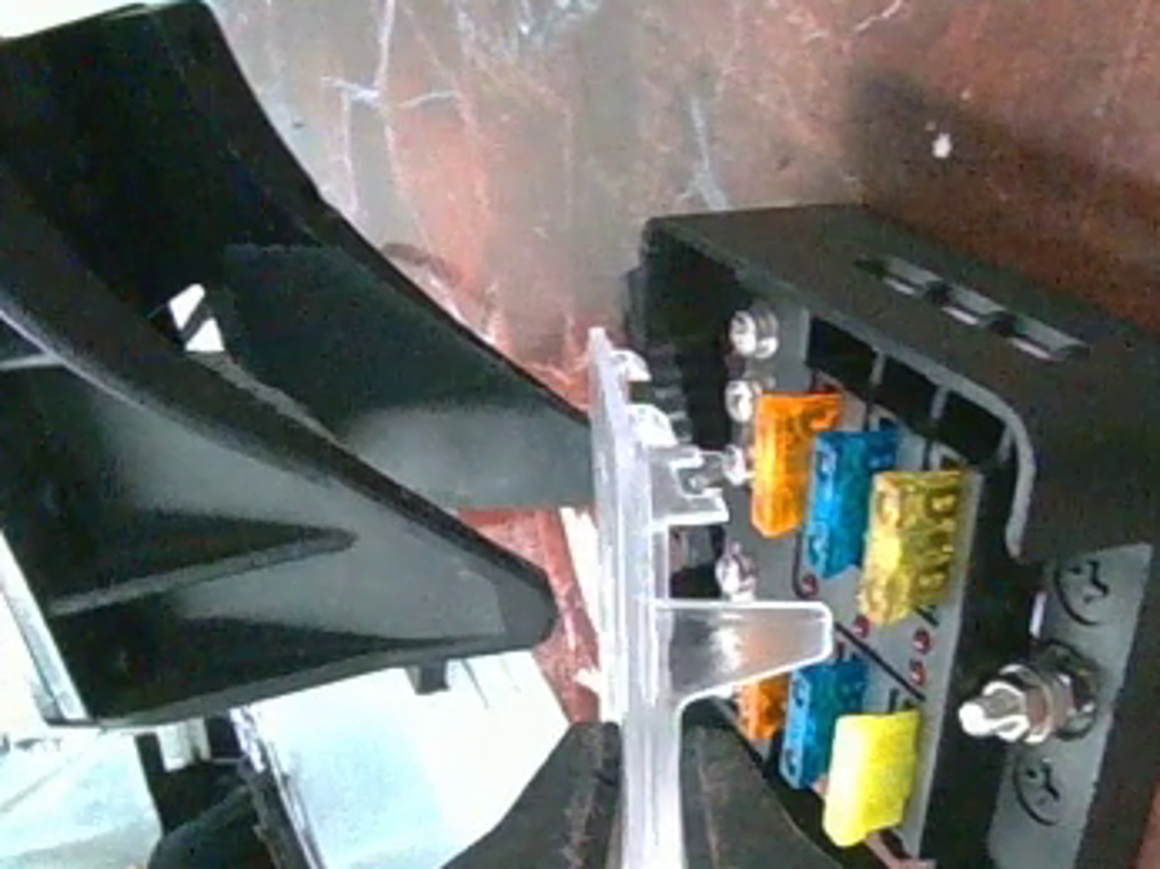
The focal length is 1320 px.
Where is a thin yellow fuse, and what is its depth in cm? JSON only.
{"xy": [874, 743], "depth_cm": 16.3}
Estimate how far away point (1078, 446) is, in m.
0.129
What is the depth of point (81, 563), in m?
0.206
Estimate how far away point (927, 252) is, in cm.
17.4
